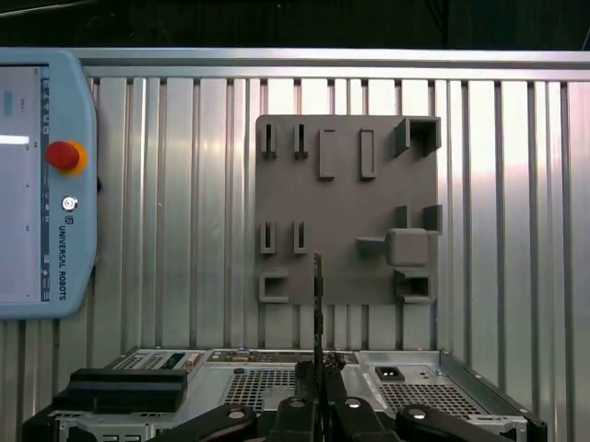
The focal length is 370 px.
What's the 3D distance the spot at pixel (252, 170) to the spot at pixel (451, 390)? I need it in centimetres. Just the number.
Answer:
30.5
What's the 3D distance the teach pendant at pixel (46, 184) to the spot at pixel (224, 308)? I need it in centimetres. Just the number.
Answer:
23.7
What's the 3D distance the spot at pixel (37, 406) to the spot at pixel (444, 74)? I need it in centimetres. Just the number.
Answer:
60.8
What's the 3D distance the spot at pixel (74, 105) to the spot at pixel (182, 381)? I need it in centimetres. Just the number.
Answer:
31.4
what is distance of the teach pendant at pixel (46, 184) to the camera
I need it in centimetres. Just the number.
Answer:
39.3
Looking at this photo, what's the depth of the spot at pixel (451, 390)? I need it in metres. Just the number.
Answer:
0.339
